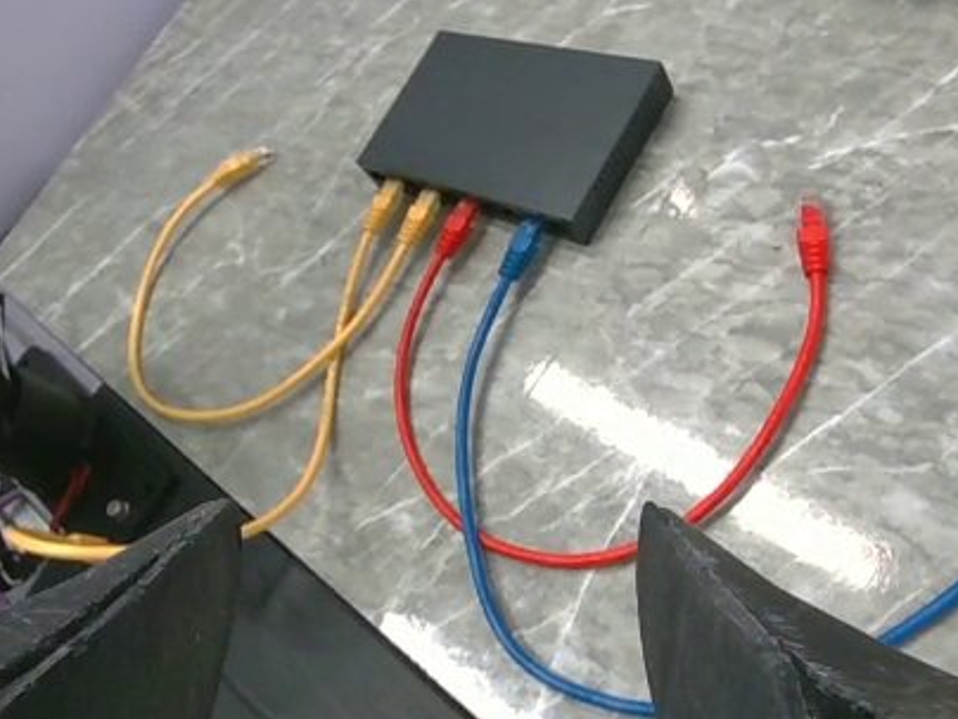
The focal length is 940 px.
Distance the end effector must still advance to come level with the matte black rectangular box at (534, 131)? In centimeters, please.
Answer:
35.6cm.
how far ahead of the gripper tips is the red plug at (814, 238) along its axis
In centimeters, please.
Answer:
24.7cm.
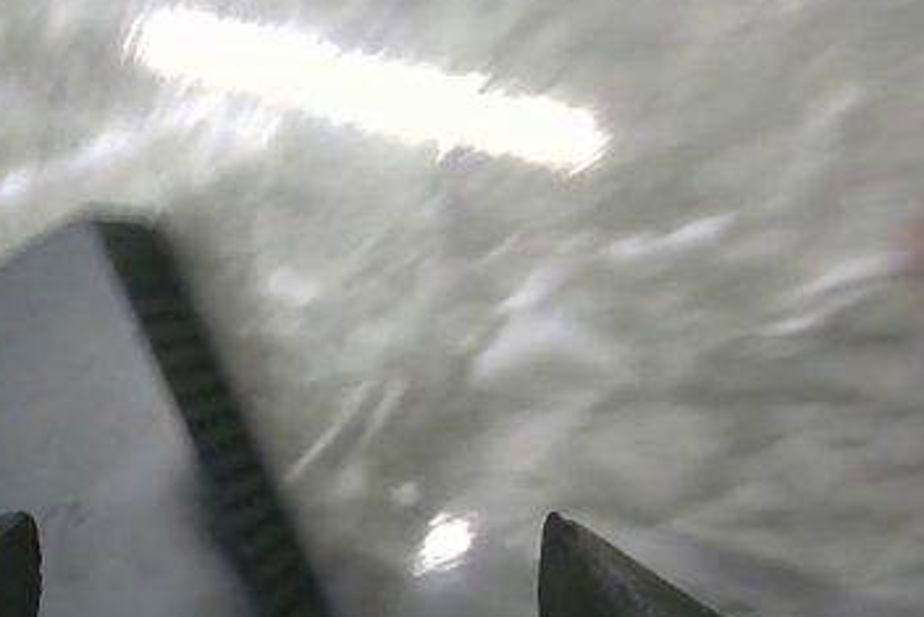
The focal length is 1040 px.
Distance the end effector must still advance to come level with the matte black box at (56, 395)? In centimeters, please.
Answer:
3.5cm.
